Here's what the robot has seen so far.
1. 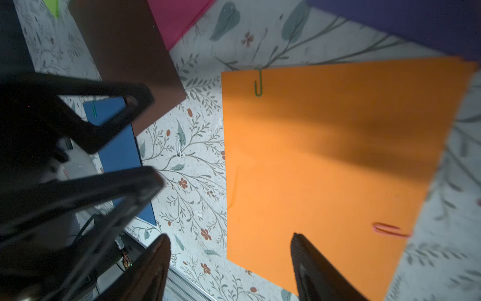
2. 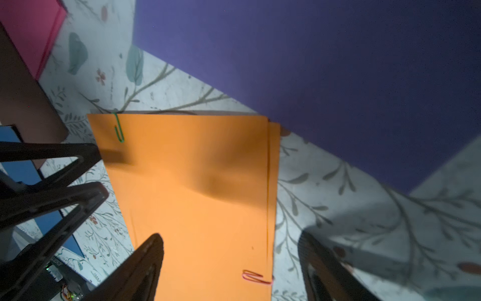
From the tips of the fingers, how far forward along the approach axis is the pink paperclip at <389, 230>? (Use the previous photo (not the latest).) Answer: 2.4 cm
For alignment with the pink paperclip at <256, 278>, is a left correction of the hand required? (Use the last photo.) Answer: No
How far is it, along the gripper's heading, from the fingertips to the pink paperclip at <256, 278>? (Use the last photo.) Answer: 0.6 cm
